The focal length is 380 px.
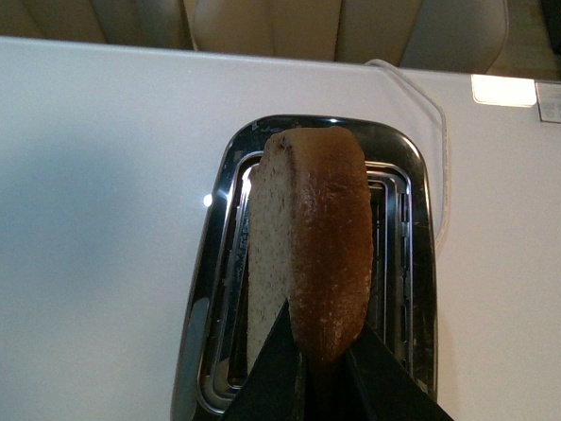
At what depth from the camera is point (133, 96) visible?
545mm

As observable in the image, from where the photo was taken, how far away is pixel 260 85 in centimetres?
54.6

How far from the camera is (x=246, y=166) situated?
26.9cm

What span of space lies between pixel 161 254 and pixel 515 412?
408 millimetres

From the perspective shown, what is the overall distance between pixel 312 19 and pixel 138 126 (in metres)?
0.357

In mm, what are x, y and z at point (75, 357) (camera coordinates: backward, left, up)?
(-396, 218, -155)

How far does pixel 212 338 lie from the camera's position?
0.223 metres

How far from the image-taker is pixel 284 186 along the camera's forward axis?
0.298 ft

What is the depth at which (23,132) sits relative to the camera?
523 millimetres

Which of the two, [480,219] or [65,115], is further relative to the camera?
[65,115]

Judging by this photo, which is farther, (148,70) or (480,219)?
(148,70)

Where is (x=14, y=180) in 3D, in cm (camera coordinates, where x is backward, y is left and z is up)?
(-49.0, 34.6, 3.9)

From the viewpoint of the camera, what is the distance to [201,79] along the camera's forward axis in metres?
0.554

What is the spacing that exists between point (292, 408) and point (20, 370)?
1.484ft

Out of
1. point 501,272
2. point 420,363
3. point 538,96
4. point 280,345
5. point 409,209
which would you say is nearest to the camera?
point 280,345

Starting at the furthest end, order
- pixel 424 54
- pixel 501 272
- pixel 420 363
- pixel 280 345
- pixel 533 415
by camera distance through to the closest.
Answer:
pixel 424 54
pixel 501 272
pixel 533 415
pixel 420 363
pixel 280 345

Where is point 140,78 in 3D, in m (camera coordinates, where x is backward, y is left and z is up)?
(-0.558, 0.207, 0.194)

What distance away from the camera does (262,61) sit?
1.861 ft

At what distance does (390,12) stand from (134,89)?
433 mm

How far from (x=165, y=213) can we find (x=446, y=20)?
1.702ft

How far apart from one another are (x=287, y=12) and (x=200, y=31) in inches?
6.19

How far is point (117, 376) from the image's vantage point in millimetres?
387

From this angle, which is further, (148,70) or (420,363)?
(148,70)
